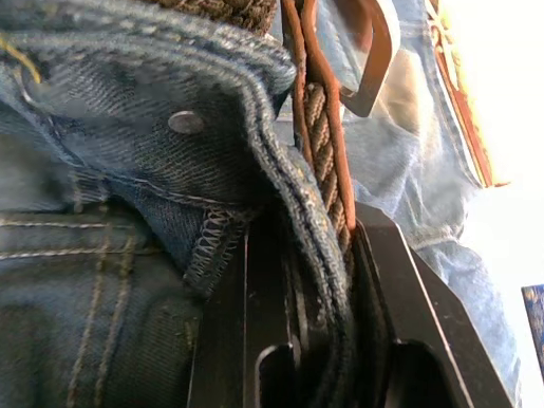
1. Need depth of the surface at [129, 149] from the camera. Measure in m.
0.084
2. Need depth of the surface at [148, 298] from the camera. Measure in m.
0.100
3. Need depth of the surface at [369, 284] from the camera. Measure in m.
0.063
